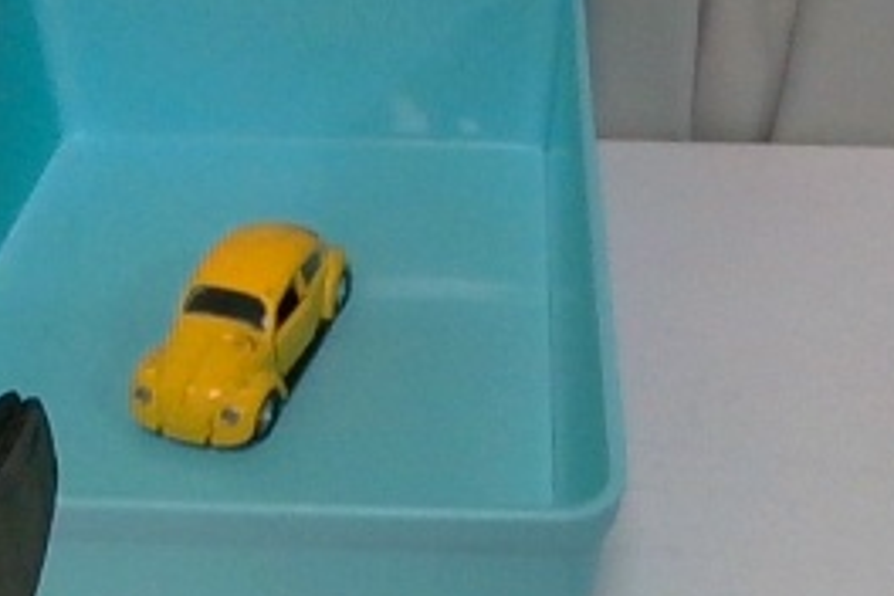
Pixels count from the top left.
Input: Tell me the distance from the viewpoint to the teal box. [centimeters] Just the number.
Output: 59.0
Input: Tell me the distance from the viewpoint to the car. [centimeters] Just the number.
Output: 43.6
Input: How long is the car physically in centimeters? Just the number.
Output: 8.1
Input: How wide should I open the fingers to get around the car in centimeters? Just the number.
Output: 4.7
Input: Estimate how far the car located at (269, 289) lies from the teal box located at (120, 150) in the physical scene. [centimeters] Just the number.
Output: 18.2
